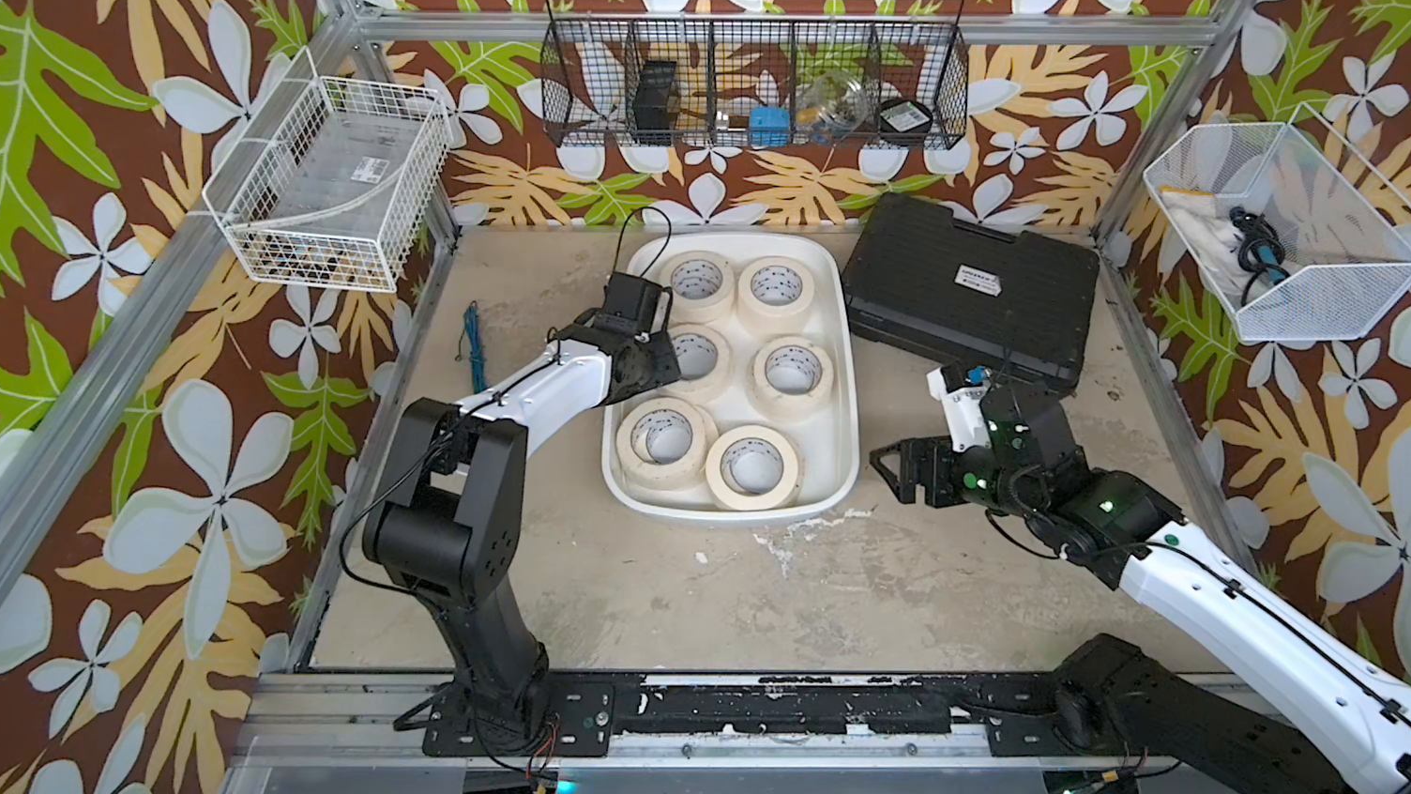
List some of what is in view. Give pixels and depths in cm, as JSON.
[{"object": "black wire basket", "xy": [644, 83], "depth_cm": 101.5}, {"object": "black box in basket", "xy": [655, 84], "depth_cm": 101.8}, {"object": "blue item in basket", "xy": [770, 126], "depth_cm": 96.9}, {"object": "white wire basket", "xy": [325, 174], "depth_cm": 80.5}]
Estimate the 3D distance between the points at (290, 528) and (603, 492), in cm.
38.1
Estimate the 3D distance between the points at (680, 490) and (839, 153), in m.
0.607
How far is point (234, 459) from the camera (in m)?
0.742
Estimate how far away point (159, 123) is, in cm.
64.9
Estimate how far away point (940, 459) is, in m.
0.689
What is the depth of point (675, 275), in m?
1.083
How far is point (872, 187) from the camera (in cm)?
120.2
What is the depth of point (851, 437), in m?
0.875
